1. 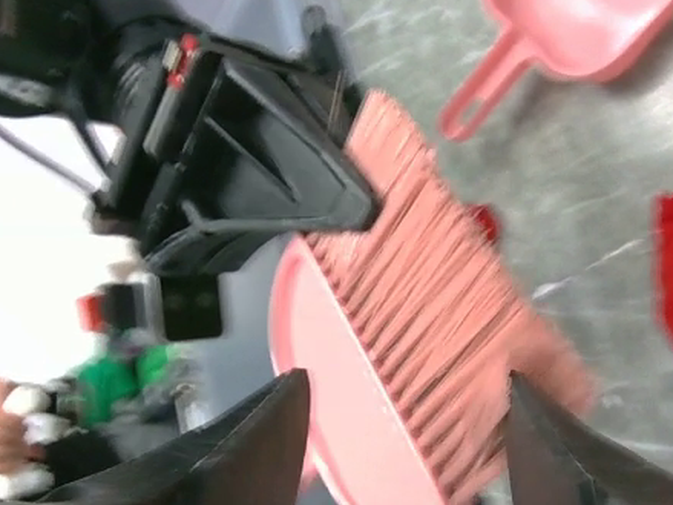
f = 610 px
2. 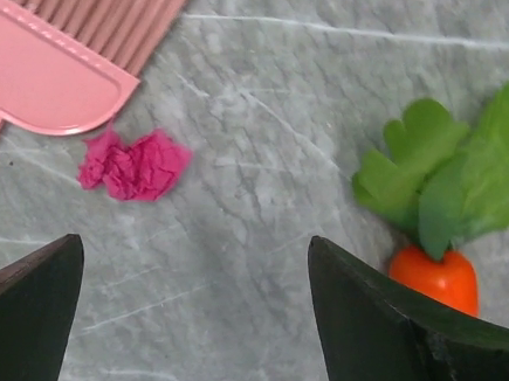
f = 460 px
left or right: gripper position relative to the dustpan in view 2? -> right
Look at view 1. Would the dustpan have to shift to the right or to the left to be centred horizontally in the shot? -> left
